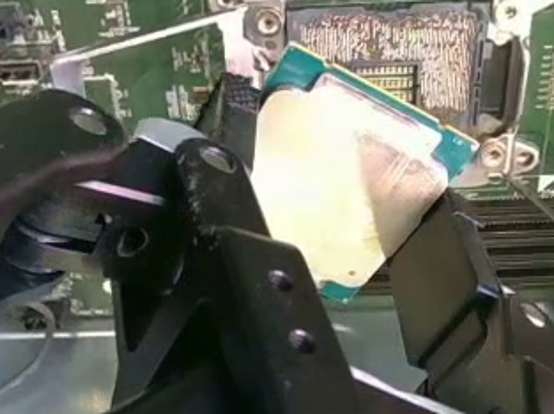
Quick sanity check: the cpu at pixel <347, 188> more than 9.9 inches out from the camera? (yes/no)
No

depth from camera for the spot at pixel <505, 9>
About 7.9 inches

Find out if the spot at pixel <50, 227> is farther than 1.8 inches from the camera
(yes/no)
Yes

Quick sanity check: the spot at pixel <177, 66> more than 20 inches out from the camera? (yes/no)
No

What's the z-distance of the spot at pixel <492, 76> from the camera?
About 8.4 inches

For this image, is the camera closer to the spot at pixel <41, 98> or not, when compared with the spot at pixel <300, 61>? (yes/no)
Yes

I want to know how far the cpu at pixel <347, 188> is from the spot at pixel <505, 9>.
About 3.6 inches

